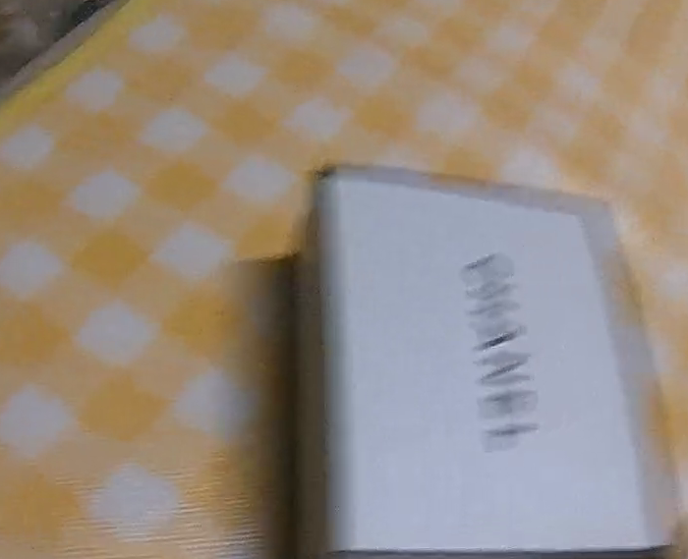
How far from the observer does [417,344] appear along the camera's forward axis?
19.2 cm

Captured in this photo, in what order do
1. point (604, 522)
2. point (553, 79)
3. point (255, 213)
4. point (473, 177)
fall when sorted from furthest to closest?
1. point (553, 79)
2. point (473, 177)
3. point (255, 213)
4. point (604, 522)

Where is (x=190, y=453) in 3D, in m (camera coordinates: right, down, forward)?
(-0.045, 0.051, 0.209)

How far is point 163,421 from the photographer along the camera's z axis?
0.698 ft

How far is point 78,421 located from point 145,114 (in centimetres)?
12.8

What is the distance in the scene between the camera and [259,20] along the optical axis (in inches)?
12.23

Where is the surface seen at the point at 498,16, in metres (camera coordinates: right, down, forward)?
(0.082, -0.134, 0.352)

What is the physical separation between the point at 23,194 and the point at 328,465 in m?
0.15

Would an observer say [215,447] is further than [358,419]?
Yes

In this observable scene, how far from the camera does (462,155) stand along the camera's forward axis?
29.6 cm

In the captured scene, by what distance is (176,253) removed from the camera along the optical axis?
0.25 m

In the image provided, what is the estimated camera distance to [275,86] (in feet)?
0.96

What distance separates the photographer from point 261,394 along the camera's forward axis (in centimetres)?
22.4

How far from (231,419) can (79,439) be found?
4.7cm

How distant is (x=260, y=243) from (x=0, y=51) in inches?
19.96

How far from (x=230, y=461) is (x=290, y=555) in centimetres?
3.3

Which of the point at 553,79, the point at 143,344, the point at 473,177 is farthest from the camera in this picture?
the point at 553,79

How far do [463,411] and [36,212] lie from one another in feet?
0.53

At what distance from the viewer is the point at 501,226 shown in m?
0.22

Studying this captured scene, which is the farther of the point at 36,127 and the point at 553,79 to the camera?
the point at 553,79

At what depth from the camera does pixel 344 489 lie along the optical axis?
16.6cm

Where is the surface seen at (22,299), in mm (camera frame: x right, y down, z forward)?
(-105, 5, 225)

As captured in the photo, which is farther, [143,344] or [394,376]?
[143,344]
